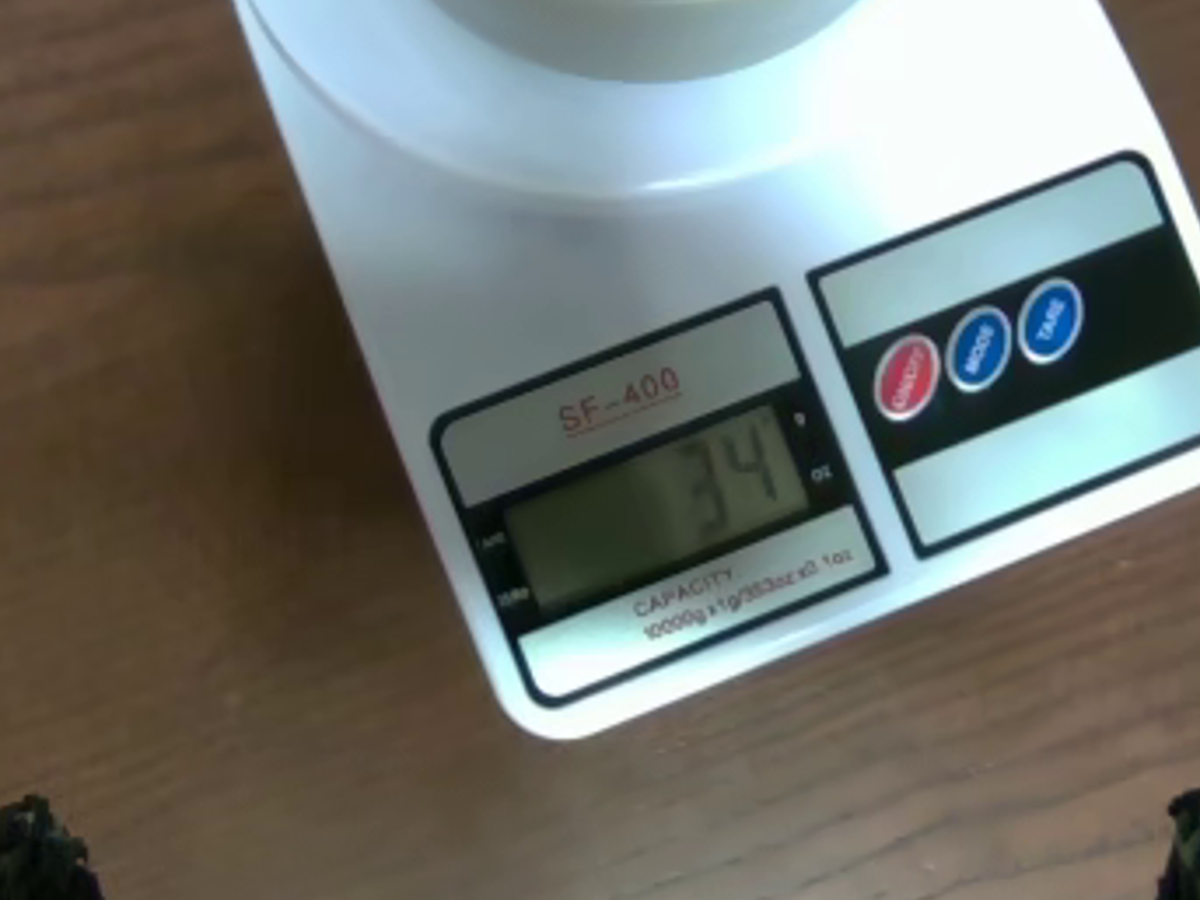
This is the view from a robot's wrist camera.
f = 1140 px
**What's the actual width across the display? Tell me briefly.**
Roughly 21 mm.

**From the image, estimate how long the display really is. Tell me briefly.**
I'd put the display at 51 mm.

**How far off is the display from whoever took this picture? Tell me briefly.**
I'd estimate 204 mm.

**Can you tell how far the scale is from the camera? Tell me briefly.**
I'd estimate 206 mm.

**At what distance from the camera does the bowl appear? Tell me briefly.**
171 mm or so.

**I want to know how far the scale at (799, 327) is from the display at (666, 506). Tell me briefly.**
40 mm

